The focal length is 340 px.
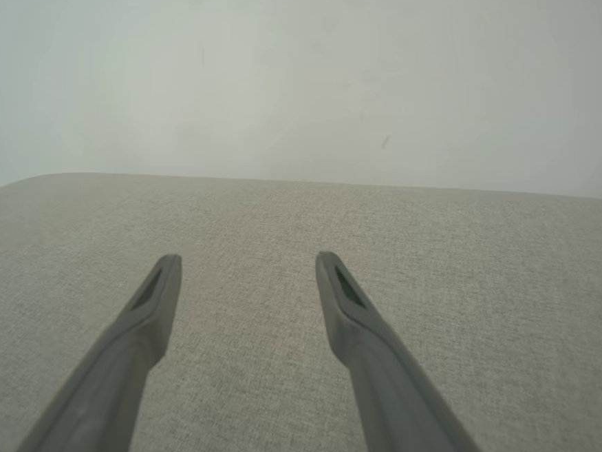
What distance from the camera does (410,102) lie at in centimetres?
45.9

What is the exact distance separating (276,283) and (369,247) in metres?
0.071

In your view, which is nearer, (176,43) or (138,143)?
(176,43)

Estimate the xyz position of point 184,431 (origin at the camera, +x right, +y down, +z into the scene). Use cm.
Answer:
(-4.6, 8.3, 12.5)

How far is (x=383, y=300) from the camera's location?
183 millimetres

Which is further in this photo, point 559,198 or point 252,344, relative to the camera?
point 559,198

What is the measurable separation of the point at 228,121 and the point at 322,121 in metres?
0.154

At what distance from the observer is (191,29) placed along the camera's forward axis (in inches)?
19.54

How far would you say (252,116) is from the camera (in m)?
0.529

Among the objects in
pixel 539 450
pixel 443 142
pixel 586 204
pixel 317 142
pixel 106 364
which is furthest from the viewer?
pixel 317 142

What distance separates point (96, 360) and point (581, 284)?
8.95 inches

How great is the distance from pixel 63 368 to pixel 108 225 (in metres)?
0.158

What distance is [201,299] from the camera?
18.9cm

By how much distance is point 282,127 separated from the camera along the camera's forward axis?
1.717 feet

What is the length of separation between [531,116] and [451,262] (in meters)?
0.318

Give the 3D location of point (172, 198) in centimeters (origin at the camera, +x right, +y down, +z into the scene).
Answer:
(-13.0, -2.9, 33.6)

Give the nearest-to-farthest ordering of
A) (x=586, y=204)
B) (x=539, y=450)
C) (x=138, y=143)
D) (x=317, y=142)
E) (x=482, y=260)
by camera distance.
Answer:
1. (x=539, y=450)
2. (x=482, y=260)
3. (x=586, y=204)
4. (x=317, y=142)
5. (x=138, y=143)

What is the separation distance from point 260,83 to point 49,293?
0.406m

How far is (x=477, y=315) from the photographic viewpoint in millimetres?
170

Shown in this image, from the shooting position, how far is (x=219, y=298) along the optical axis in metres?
0.189

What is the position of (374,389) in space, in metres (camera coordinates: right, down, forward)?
(0.015, 0.034, 0.069)

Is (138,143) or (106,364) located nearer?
(106,364)

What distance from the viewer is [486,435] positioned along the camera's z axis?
0.396 feet
